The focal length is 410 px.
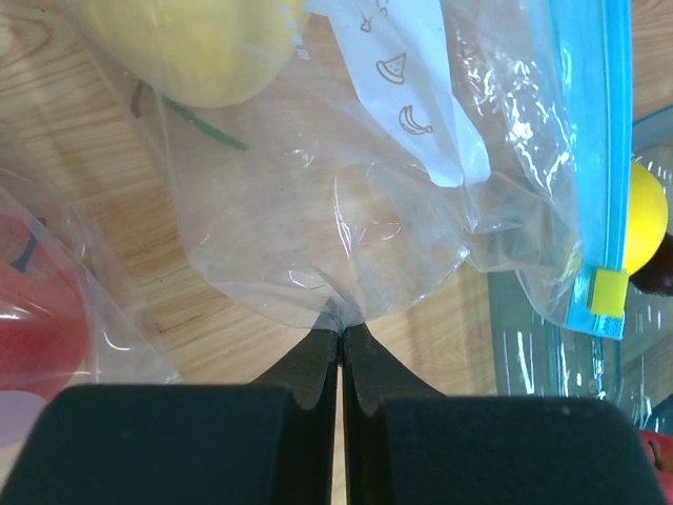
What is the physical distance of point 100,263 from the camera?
174 millimetres

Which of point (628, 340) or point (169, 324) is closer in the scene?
point (169, 324)

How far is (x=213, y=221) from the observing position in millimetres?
178

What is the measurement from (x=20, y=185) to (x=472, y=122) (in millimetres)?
202

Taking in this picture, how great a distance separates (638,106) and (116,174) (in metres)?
0.360

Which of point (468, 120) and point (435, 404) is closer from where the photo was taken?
point (435, 404)

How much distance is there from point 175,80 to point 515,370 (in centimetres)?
28.3

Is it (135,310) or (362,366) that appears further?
(135,310)

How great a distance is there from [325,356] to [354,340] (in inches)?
0.53

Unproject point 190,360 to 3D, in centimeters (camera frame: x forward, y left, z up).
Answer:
(19.8, 7.4, -5.1)

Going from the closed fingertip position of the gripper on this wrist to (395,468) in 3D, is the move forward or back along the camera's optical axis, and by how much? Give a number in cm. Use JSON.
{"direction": "back", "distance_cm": 11.9}

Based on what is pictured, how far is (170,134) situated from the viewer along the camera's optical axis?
0.168 m

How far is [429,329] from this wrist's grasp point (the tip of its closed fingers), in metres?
0.126

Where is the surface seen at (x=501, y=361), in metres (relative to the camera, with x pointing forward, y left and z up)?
(0.291, -0.112, -0.076)

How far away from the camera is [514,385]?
301 mm

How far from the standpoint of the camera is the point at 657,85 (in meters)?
0.316

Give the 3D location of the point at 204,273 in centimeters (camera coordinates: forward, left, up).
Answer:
(18.9, 6.4, -0.8)

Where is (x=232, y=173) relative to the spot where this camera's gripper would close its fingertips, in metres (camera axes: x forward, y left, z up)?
(0.027, 0.046, 0.056)

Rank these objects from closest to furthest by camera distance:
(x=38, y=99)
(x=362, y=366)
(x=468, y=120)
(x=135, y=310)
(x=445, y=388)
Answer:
(x=362, y=366)
(x=38, y=99)
(x=135, y=310)
(x=468, y=120)
(x=445, y=388)

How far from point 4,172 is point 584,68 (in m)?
0.227

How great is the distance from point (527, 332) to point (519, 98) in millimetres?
170

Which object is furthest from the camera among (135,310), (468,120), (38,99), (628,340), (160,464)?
(628,340)

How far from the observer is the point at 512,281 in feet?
0.924

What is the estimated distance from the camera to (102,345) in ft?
0.580

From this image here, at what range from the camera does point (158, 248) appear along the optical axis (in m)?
0.183

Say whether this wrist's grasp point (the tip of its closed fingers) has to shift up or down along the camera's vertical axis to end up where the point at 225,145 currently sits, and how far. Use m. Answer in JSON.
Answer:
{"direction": "up", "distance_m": 0.067}

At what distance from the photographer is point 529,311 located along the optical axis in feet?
0.967
